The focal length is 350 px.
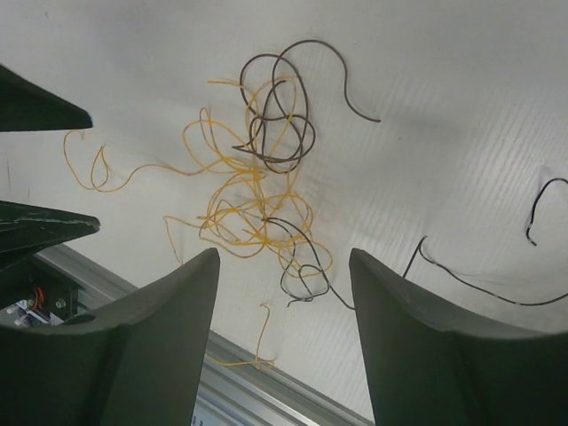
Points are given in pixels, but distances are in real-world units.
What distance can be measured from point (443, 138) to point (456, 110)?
2.1 centimetres

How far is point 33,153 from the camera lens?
0.43 meters

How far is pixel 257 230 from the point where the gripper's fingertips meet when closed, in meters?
0.18

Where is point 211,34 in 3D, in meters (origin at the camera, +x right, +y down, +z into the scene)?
(-0.064, -0.152, 0.299)

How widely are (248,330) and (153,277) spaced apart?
0.13 m

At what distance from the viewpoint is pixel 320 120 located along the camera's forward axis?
0.919 ft

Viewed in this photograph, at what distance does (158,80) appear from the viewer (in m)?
0.33

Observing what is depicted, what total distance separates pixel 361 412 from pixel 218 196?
0.26 metres

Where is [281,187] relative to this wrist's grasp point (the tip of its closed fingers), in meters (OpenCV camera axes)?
(-0.002, -0.038, 0.159)

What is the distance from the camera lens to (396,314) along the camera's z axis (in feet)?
0.28

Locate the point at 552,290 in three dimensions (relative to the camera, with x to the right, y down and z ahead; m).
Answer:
(0.192, 0.058, 0.244)

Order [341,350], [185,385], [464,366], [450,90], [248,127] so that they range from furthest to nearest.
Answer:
[341,350] → [248,127] → [450,90] → [185,385] → [464,366]

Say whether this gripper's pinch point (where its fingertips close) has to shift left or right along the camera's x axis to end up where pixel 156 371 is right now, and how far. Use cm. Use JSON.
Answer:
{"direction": "left", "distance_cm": 2.8}

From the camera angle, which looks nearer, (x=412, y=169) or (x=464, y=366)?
(x=464, y=366)

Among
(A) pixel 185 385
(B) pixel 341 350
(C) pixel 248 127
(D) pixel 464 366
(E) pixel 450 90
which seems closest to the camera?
(D) pixel 464 366

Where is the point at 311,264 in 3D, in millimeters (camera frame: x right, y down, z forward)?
(25, 50, 318)

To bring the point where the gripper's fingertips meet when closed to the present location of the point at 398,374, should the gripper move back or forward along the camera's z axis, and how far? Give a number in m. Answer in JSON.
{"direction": "back", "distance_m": 0.066}

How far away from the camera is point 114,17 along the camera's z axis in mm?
331

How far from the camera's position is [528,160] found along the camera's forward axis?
0.23 metres

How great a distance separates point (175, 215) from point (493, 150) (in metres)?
0.29

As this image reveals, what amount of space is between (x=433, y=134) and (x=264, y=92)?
139 mm

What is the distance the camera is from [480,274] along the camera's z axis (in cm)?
26.5

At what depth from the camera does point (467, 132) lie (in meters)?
0.24

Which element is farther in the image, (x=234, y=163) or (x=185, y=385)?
(x=234, y=163)

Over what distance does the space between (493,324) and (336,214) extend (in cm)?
22.6

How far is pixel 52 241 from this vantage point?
7.69 inches

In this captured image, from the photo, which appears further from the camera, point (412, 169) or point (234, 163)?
point (234, 163)
